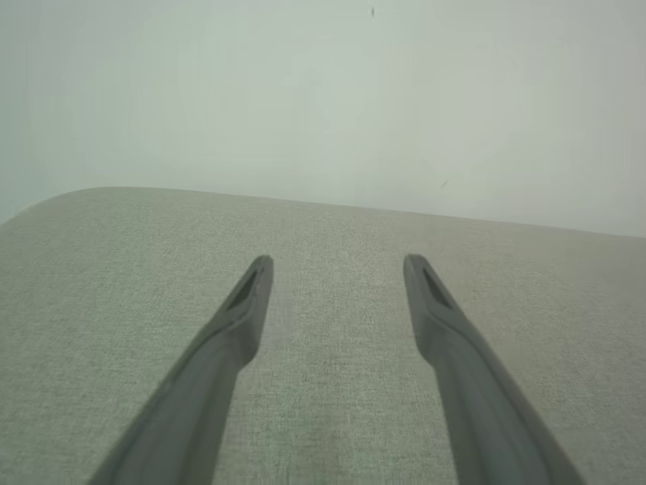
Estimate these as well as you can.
**Question:** Taking 8 in as the threshold, is the surface at <147, 248> beyond it from the camera?
**Answer:** yep

**Question:** between the surface at <163, 432> and the surface at <422, 432> which is further from camera
**Answer:** the surface at <422, 432>

**Question:** Tell me: the surface at <484, 217> or the surface at <160, 60>, which is nearer the camera?
**Answer:** the surface at <160, 60>

**Question:** From this vantage point, how far off is the surface at <190, 420> (inches)?
**Answer:** approx. 2.4 in

**Question:** What's the as-the-crow-flies distance from the surface at <422, 432> to the surface at <160, 60> (inches)?
**Answer:** approx. 23.2 in

**Question:** What's the straight distance from the surface at <484, 217> over to the surface at <587, 111> (inches)?
**Answer:** approx. 9.8 in

**Question:** The surface at <163, 432> and the surface at <147, 248>: distance (inches)?
**Answer:** approx. 11.3 in

**Question:** Find the distance between the surface at <587, 111> and the camera. (in inches)
**Answer:** approx. 21.7 in

